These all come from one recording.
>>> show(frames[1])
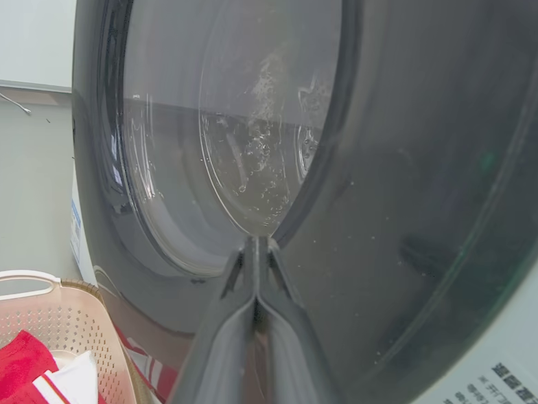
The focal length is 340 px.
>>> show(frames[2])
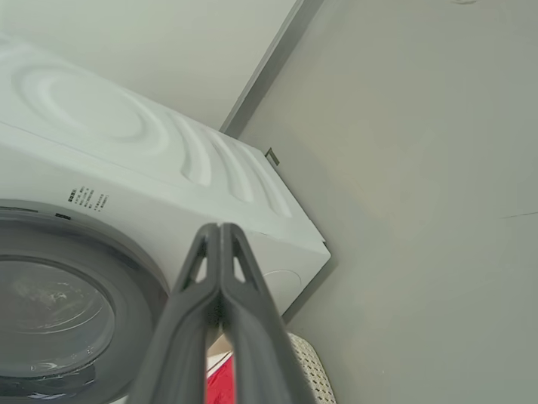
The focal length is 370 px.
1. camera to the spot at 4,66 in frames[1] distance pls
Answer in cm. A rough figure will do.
91 cm
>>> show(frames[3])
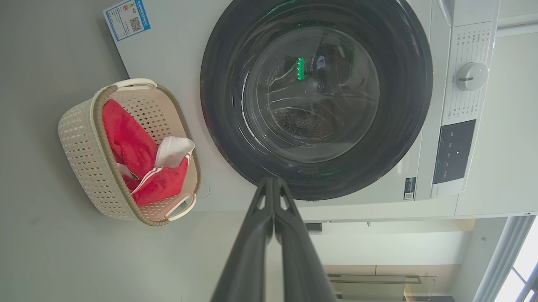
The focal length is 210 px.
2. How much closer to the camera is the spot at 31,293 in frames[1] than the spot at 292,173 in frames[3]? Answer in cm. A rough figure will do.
11 cm
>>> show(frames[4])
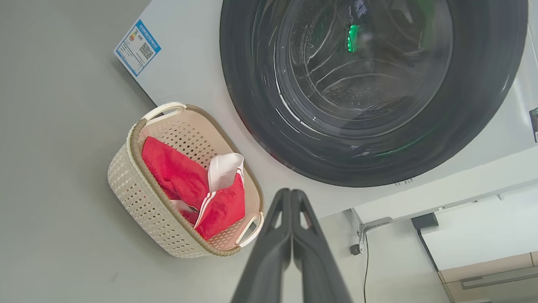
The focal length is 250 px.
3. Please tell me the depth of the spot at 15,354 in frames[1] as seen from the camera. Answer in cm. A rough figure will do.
35 cm
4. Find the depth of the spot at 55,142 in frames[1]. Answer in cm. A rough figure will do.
93 cm
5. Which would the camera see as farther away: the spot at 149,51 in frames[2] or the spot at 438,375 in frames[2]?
the spot at 149,51 in frames[2]
